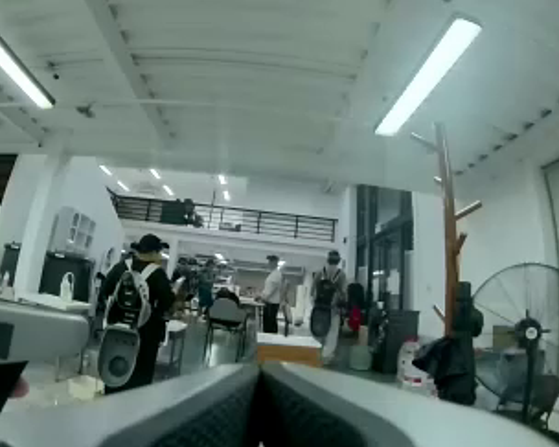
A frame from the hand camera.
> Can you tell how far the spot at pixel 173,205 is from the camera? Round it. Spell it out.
Six hundred three centimetres.
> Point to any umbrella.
No umbrella in view.
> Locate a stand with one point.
451,251
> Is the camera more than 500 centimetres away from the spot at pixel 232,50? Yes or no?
No.
